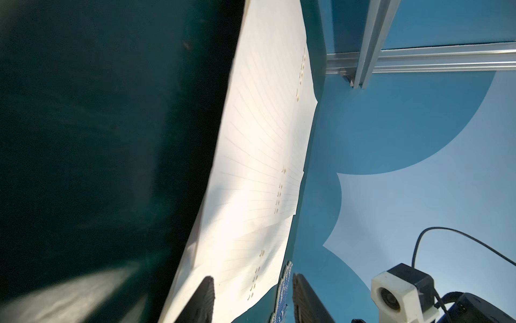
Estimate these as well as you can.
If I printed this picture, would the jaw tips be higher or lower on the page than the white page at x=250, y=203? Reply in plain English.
The jaw tips are lower in the picture.

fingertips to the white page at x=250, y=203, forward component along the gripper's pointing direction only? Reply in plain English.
About 6.2 cm along the axis.

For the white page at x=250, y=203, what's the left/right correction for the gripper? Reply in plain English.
Probably 0.4 cm left.

